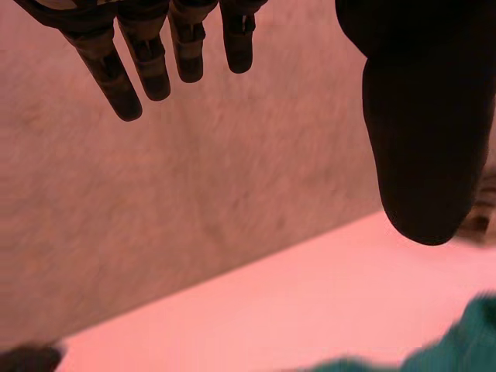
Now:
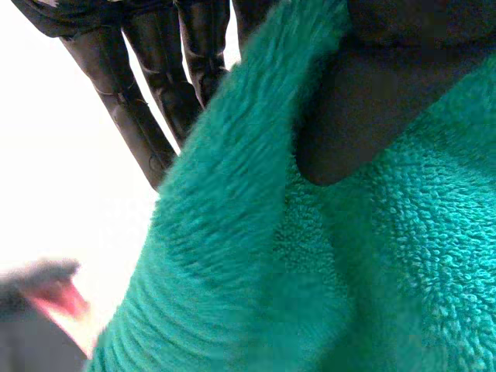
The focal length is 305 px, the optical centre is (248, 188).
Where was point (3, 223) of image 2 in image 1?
out of view
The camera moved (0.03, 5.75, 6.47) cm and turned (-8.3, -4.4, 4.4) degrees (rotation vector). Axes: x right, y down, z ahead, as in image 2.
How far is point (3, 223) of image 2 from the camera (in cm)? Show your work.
Match in image 1: out of view, so can't triangulate
Depth by eye ≈ 49.1 cm
